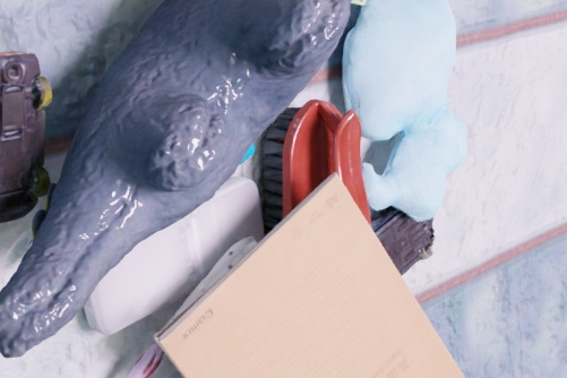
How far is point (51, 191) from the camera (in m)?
0.60
